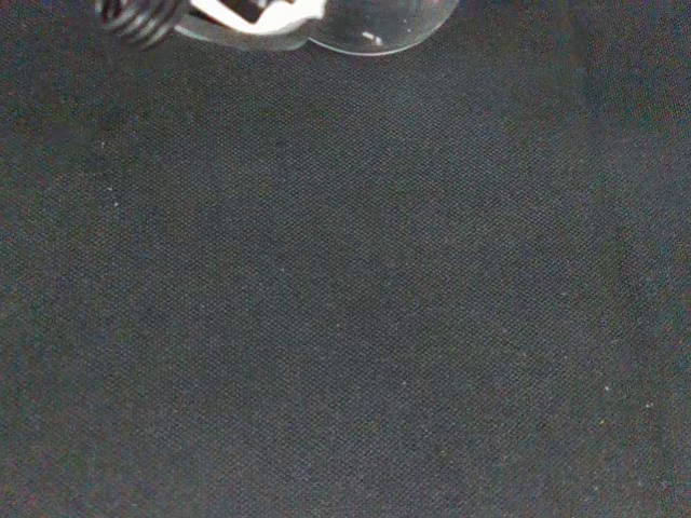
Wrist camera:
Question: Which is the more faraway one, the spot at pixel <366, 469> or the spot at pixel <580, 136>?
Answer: spot at pixel <580, 136>

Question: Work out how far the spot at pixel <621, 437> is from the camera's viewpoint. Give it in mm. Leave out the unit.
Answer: 140

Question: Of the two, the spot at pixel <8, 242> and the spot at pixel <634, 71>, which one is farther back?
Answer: spot at pixel <634, 71>

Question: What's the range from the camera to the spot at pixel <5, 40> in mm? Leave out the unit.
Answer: 148

